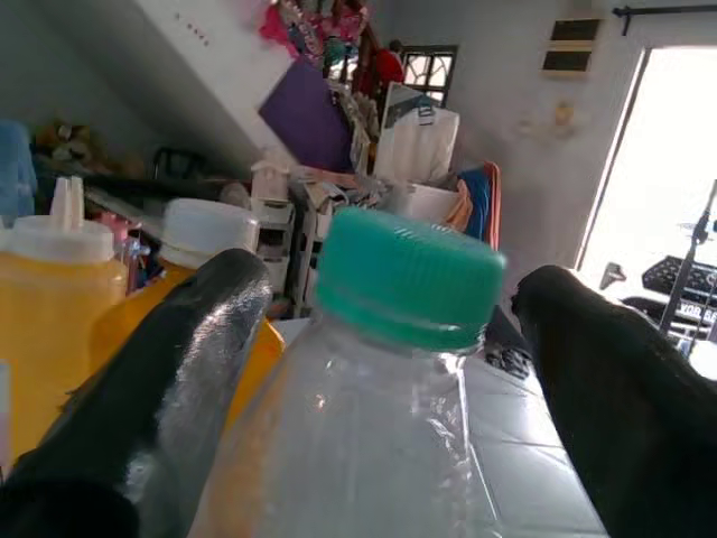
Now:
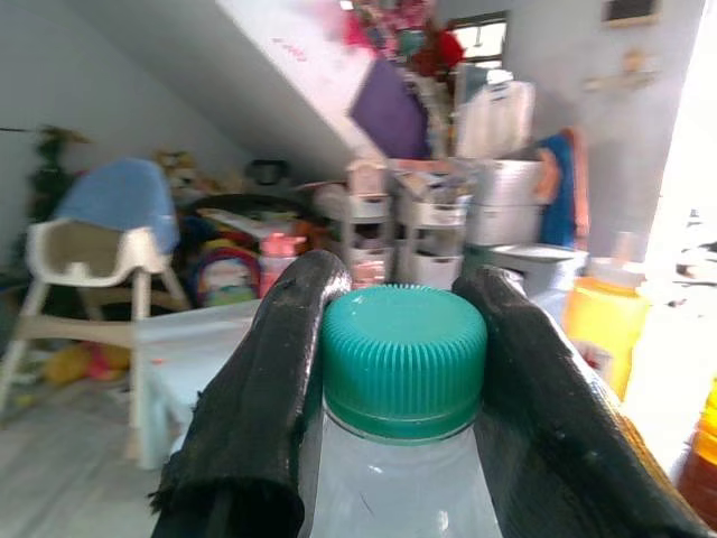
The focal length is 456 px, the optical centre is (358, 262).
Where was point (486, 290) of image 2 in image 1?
on the gripper
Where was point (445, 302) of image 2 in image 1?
moved
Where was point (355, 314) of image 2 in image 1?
moved
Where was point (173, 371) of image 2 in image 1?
out of view
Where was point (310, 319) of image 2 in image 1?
on the gripper
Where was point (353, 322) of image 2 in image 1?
moved
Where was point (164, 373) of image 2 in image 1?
out of view
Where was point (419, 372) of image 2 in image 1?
moved
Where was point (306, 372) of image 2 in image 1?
on the gripper
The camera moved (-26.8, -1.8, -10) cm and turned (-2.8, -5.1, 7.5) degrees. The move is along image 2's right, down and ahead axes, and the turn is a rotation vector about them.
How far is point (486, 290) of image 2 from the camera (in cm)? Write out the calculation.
Match in image 1: it moves with the camera, so can't triangulate
Depth by eye ≈ 8.6 cm
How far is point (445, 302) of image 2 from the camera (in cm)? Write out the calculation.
Match in image 1: it moved, so can't triangulate
Depth by eye ≈ 8.7 cm
